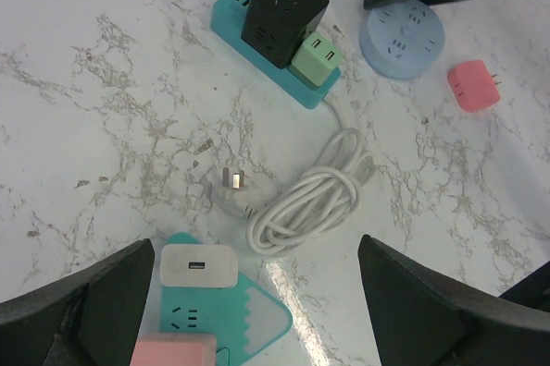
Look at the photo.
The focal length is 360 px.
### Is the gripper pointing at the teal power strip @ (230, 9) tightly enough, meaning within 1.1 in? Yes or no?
no

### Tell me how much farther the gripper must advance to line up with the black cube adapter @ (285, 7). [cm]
27.7 cm

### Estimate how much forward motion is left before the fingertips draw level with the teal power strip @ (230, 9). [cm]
33.7 cm

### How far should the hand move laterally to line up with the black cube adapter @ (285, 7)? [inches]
right: 1.1 in

